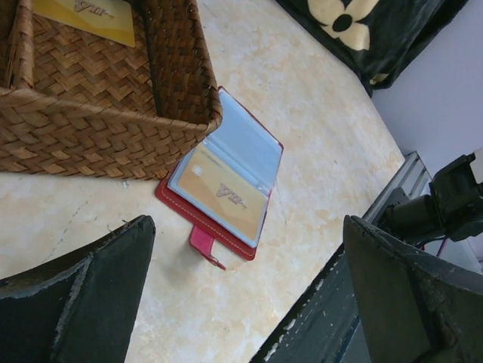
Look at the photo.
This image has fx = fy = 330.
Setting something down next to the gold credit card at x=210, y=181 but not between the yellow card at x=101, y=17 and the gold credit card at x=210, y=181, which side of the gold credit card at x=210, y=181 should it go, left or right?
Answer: Right
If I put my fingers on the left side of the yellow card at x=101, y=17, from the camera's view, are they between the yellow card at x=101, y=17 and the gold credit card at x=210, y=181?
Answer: No
